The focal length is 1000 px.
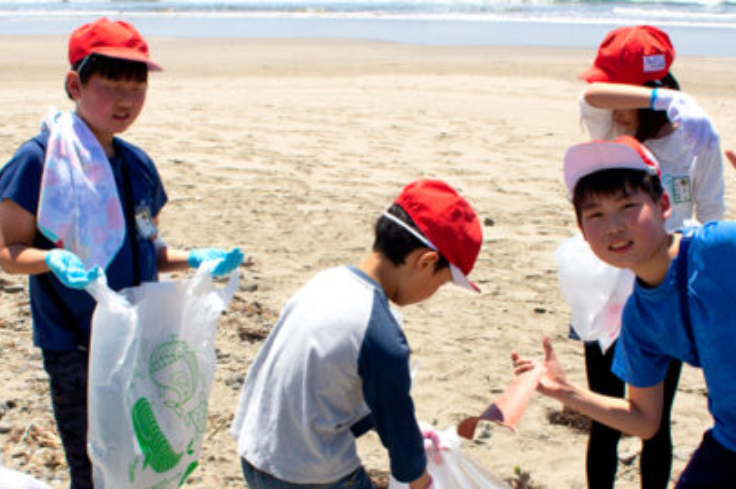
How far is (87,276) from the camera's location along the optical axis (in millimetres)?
2710

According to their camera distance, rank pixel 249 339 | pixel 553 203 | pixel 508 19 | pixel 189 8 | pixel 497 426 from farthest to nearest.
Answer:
pixel 189 8, pixel 508 19, pixel 553 203, pixel 249 339, pixel 497 426

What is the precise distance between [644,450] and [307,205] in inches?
188

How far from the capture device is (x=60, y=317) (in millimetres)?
2902

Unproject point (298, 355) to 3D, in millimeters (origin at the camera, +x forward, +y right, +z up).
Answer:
(2450, -172, -275)

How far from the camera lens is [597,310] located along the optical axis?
3290 millimetres

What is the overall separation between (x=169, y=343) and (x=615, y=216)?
52.8 inches

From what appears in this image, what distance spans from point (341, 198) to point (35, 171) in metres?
5.32

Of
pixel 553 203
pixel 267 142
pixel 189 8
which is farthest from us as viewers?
pixel 189 8

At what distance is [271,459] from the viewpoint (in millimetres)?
2496

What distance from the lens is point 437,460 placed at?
106 inches

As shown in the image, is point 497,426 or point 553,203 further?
point 553,203

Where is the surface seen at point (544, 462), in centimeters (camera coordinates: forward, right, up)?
(425, 76, -94)

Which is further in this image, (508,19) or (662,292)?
(508,19)

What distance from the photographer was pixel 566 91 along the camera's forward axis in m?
13.5

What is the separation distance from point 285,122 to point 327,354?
9232mm

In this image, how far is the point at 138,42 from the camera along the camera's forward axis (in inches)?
119

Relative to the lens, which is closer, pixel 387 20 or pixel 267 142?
pixel 267 142

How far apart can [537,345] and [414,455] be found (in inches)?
120

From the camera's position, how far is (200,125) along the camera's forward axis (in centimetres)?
1117

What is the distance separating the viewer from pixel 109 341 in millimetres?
2767

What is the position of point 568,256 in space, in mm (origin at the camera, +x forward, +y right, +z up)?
(3396, 675, -42)

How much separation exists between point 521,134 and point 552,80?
435 centimetres
